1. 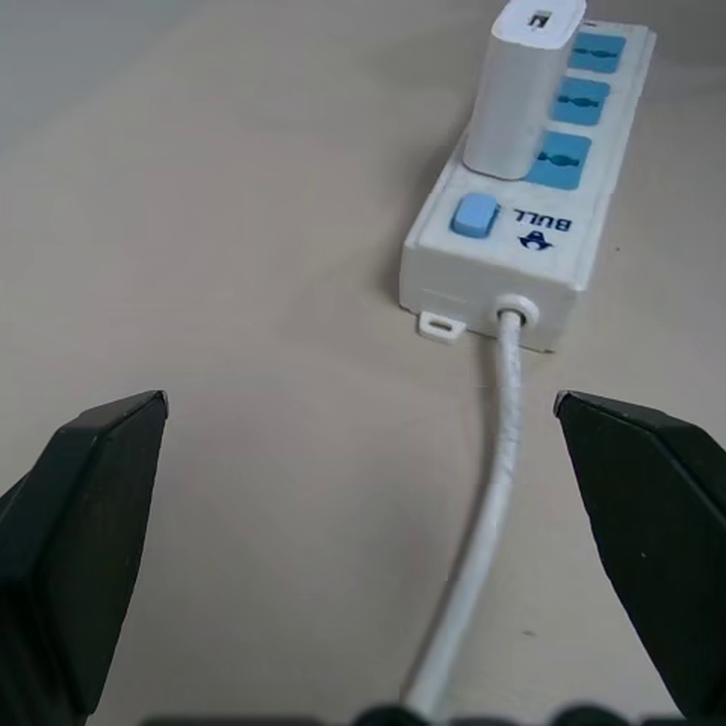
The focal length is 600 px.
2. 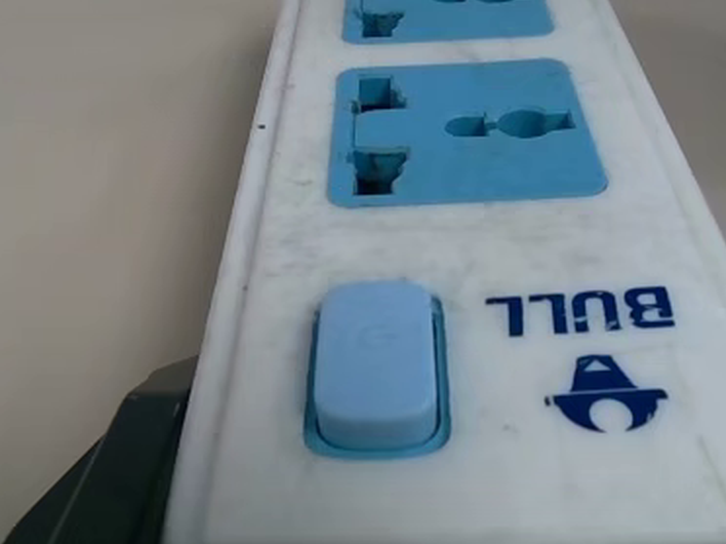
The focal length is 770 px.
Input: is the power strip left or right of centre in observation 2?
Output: right
